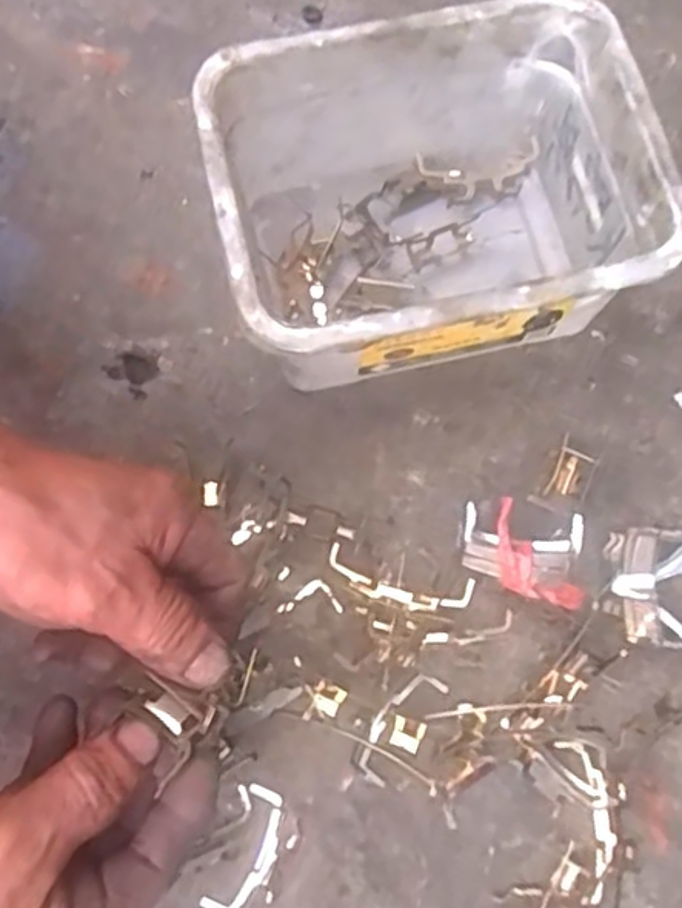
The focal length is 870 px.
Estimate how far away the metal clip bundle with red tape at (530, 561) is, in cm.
40.2
